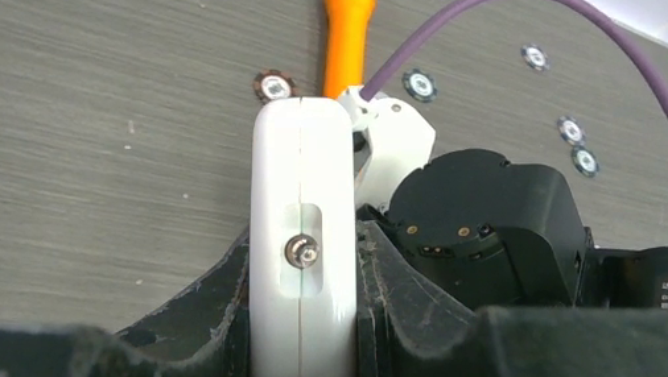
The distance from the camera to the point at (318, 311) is 3.6 in.
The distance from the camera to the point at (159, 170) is 16.8 in.
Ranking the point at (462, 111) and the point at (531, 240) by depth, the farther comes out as the point at (462, 111).
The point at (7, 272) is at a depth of 14.0 in.
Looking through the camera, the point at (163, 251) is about 15.9 in away.
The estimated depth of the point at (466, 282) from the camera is 8.7 in.
